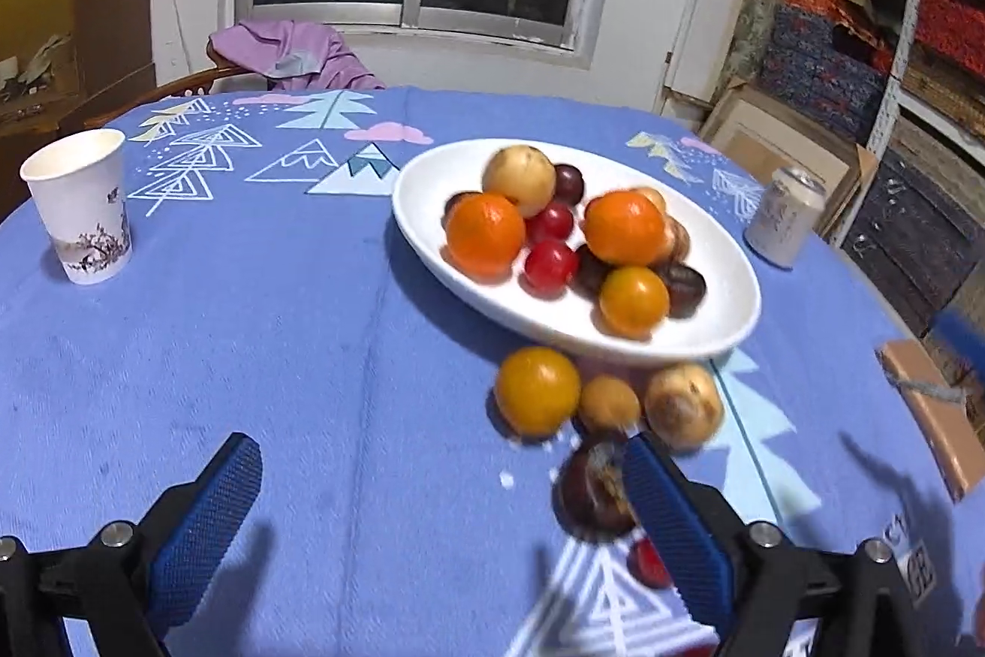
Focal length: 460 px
> What's the orange @ (486,232)'s width (inches)?
1.7
> Tell me how far into the scene the white plate @ (729,314) sits, measured from the camera. [inches]
10.1
> The white plate @ (729,314) from the orange @ (486,232), distance (inches)?
6.6
> Depth to the paper cup @ (73,178), please. [inches]
7.4
